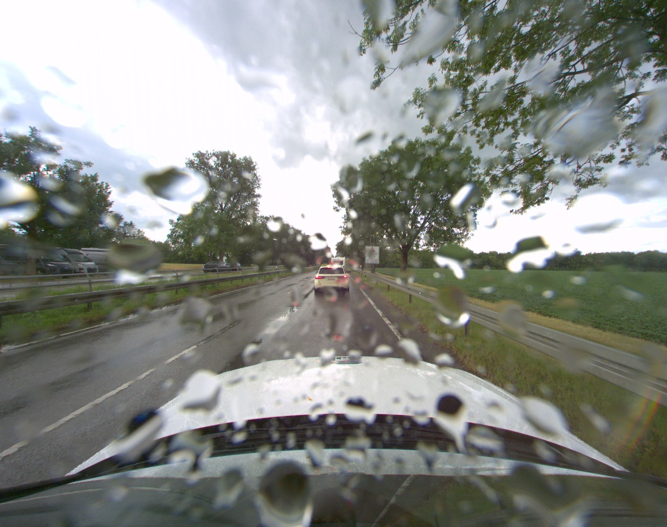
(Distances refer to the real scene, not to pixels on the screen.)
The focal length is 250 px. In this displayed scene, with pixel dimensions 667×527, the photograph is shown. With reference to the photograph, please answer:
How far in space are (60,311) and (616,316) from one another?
71.3ft

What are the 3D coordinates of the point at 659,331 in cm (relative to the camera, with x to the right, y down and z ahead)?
(1232, 262, 957)

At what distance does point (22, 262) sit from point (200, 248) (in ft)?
75.7

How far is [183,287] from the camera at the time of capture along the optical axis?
11671 millimetres

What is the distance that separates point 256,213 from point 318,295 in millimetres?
45386

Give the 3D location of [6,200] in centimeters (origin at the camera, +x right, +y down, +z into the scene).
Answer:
(-2027, -371, 1524)

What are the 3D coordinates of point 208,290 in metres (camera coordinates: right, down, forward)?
(-6.82, 1.50, 13.16)

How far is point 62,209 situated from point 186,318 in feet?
58.2

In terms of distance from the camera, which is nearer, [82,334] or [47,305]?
[47,305]

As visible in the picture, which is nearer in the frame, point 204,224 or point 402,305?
point 402,305

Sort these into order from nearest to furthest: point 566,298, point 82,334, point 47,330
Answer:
point 47,330, point 82,334, point 566,298

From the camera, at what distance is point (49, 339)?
541 cm

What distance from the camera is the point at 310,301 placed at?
33.3 ft

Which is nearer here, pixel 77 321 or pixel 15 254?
pixel 77 321

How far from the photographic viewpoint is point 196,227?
42.7 metres

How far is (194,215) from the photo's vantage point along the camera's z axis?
43995 millimetres

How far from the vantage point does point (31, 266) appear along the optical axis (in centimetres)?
1729

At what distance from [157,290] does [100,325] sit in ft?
10.7

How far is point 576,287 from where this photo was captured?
3006 cm

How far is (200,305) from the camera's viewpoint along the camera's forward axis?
956 cm

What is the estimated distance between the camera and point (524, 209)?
7711 mm

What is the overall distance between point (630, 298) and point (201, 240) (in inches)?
2107

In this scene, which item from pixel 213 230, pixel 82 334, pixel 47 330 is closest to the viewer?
pixel 47 330
